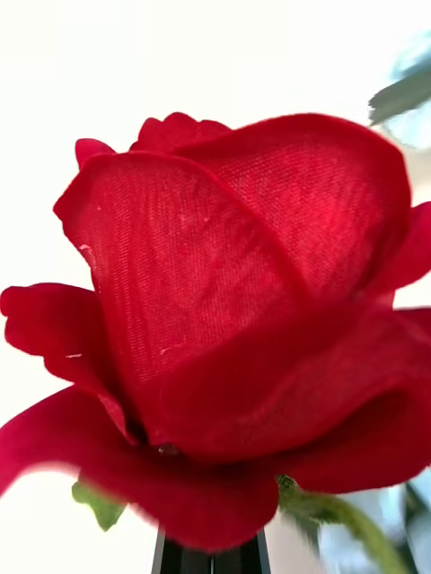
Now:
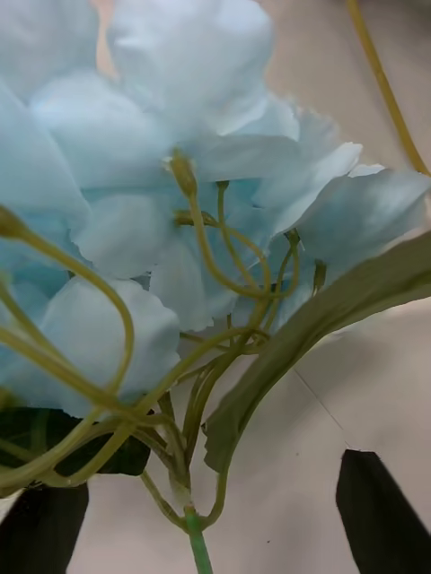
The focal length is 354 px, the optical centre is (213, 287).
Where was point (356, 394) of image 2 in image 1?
out of view
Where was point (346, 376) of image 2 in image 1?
out of view
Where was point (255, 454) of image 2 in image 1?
out of view
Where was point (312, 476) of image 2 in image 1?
out of view
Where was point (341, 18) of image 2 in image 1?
out of view
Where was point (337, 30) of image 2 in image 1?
out of view
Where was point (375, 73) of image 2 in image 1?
out of view
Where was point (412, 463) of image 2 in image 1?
out of view
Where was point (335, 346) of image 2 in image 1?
out of view
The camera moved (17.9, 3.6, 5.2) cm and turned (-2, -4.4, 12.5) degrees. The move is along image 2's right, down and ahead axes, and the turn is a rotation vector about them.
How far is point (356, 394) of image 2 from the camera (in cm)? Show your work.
Match in image 1: out of view, so can't triangulate
Estimated depth ≈ 13.1 cm
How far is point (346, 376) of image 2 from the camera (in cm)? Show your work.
Match in image 1: out of view, so can't triangulate
Estimated depth ≈ 13.2 cm
